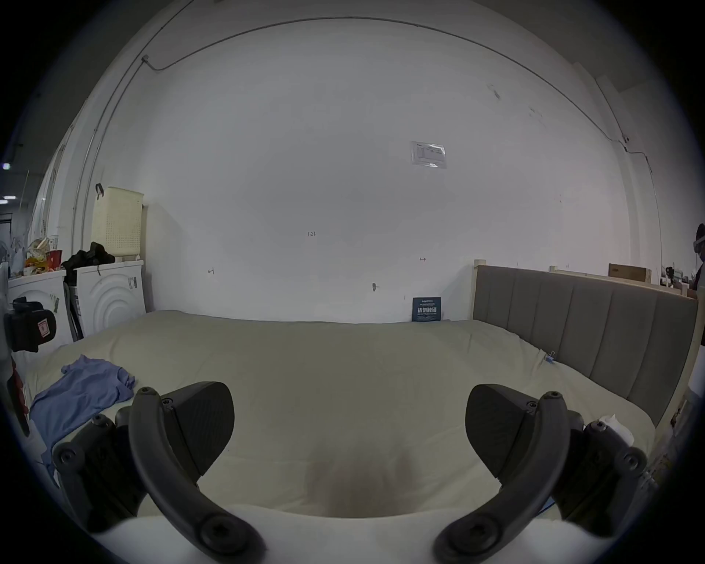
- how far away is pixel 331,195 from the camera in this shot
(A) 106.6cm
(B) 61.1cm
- A
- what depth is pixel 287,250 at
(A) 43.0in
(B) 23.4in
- A
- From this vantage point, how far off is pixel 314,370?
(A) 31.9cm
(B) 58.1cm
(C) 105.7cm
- B
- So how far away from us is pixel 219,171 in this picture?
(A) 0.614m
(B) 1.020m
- B
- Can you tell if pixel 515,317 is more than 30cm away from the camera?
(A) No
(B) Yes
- B
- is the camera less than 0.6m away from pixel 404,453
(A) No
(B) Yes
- B
